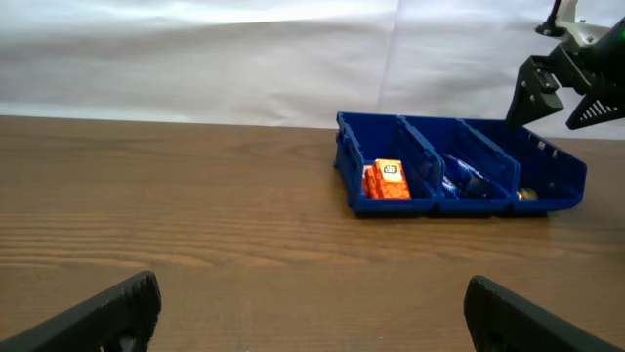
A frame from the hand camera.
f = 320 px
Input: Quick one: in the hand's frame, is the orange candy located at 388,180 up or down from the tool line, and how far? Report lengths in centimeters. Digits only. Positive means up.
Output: -10.7
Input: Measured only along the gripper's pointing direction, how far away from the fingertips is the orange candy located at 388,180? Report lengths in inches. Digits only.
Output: 11.3
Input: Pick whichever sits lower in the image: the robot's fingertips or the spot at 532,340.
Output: the spot at 532,340
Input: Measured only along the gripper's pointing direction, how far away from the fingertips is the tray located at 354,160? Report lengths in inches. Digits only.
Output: 11.6
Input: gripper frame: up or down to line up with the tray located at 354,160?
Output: down
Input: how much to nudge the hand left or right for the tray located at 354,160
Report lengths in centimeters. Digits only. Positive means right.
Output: +4.1
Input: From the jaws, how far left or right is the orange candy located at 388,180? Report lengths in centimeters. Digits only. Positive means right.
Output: +8.4
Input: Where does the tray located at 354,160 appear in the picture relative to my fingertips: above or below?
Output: above
